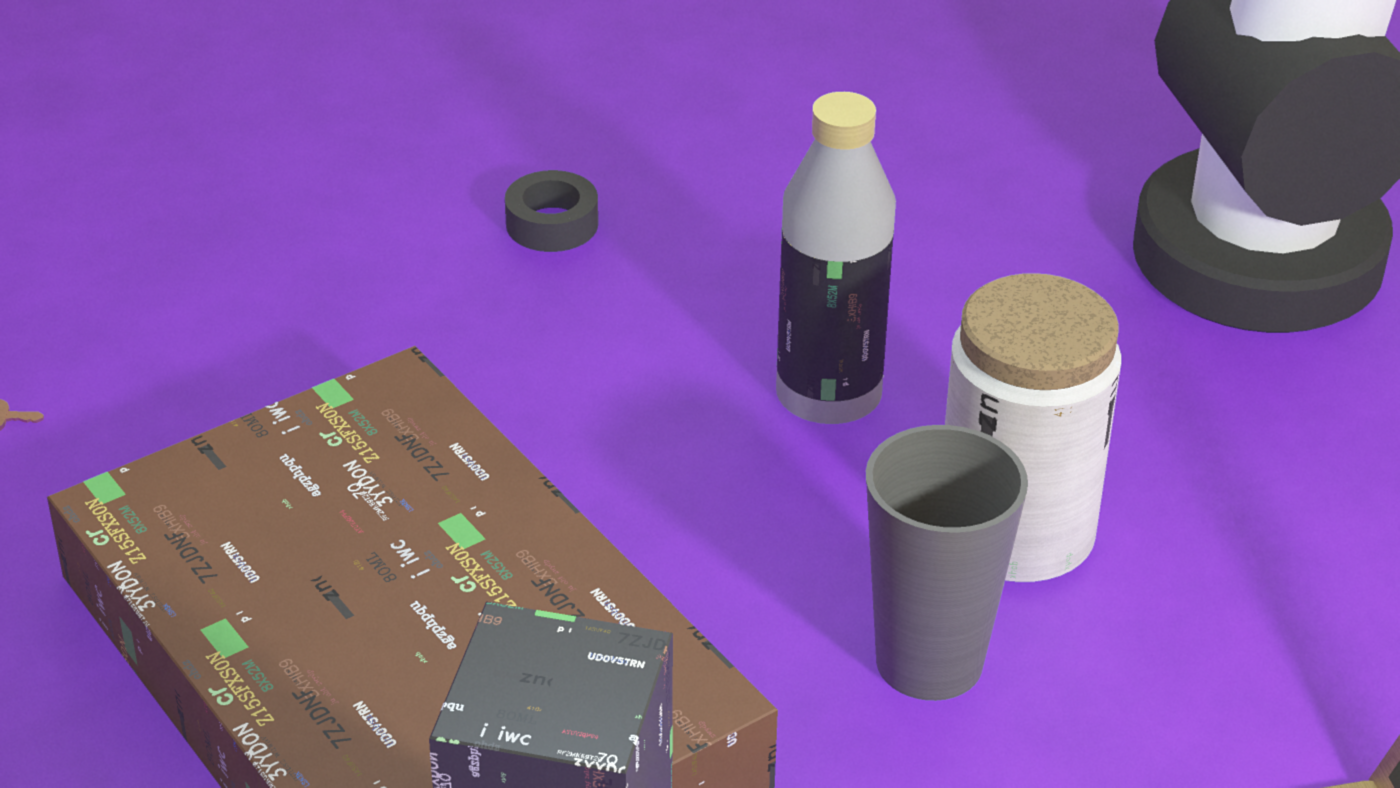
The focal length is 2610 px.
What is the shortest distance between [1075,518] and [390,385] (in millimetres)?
336

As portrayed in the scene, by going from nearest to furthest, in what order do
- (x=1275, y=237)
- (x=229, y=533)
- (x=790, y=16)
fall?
(x=229, y=533) < (x=1275, y=237) < (x=790, y=16)

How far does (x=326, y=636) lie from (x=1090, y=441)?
13.98 inches

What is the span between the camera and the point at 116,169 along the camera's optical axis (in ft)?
4.92

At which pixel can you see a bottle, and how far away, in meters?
[835,268], 1.269 meters

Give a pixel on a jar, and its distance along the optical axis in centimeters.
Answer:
[1041, 405], 116.7 centimeters

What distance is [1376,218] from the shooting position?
1.42m

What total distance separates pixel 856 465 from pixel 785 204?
138mm

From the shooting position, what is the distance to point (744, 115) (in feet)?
5.08

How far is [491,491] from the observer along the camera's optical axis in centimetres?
121.2

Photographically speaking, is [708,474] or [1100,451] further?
[708,474]

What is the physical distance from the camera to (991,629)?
1.17 m

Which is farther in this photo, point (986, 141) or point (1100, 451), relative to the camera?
point (986, 141)

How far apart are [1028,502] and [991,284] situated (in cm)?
10.2

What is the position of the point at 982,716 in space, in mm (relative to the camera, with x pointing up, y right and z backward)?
(-145, 127, -1177)

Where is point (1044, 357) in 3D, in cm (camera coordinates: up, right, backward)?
(1.6, 15.3, -116.2)

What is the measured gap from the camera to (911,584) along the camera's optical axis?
1133mm

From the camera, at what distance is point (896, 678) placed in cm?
118.3

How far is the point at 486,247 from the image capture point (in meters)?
1.45
